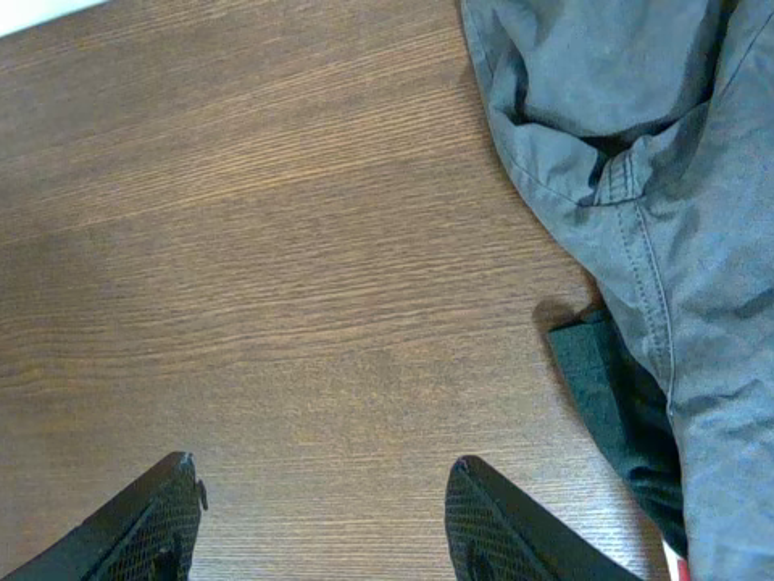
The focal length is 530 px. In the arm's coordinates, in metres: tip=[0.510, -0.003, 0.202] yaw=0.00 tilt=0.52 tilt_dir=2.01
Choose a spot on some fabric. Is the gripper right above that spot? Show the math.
Fabric: pixel (660, 102)
Where the gripper would land: (410, 364)
Error right in the picture: about 0.116 m
Error up in the picture: about 0.127 m
Picture right, in the arm's axes = (cos(yaw), sin(yaw)) = (cos(0.00), sin(0.00)) = (1.000, 0.000)
Picture up, in the arm's axes = (-sin(yaw), cos(yaw)) = (0.000, 1.000)
Move = error right * picture right + error up * picture up = 0.116 * (1.000, 0.000) + 0.127 * (0.000, 1.000) = (0.116, 0.127) m
Goal = tip + move = (0.510, -0.003) + (0.116, 0.127) = (0.626, 0.124) m
Length of the move = sqrt(0.116^2 + 0.127^2) = 0.172 m
Lined up (within 0.02 m)? 0.172 >= 0.02, so no
